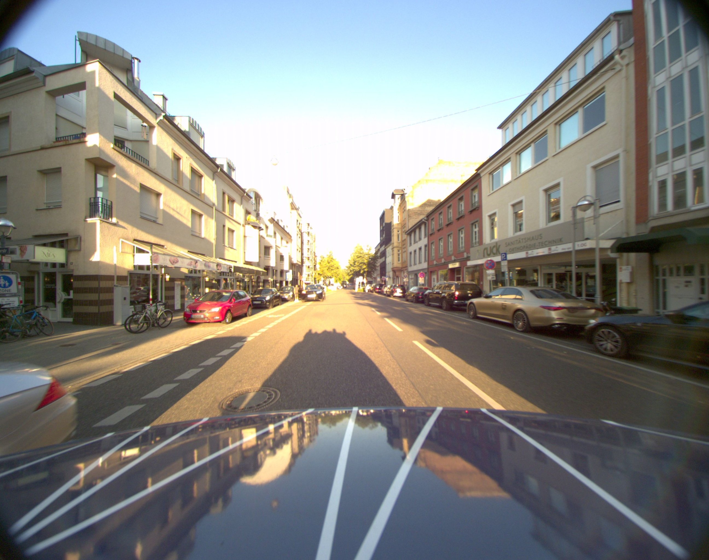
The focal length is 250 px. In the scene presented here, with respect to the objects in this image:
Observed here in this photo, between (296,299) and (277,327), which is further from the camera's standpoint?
(296,299)

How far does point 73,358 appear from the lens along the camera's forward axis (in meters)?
6.25

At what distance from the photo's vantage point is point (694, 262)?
24.0 ft

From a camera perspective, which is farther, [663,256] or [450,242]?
[450,242]

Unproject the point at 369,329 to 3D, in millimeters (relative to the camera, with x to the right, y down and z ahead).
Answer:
(490, 1635, 8809)

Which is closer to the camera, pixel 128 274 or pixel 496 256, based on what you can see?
pixel 128 274

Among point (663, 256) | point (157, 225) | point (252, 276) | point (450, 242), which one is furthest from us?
point (252, 276)

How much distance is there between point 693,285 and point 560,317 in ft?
14.5

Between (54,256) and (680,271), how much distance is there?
859 inches

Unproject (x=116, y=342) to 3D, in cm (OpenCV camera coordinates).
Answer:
(-752, 188, 781)

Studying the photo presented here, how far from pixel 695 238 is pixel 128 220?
19.5 metres

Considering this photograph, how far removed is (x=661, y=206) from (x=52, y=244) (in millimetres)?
21469

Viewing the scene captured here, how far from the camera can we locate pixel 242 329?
9812 mm

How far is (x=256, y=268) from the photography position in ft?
84.3

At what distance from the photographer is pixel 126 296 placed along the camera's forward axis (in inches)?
406

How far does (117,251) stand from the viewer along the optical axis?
10676 mm

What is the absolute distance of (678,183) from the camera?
26.1 ft

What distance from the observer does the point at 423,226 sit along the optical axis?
106 ft

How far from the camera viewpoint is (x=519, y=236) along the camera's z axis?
14.5 m

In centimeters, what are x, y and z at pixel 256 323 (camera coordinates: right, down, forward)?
(-457, 186, 1146)

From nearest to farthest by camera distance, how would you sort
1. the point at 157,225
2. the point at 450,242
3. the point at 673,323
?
1. the point at 673,323
2. the point at 157,225
3. the point at 450,242

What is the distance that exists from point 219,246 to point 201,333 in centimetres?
1241

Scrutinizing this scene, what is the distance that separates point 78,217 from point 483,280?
22.3 meters
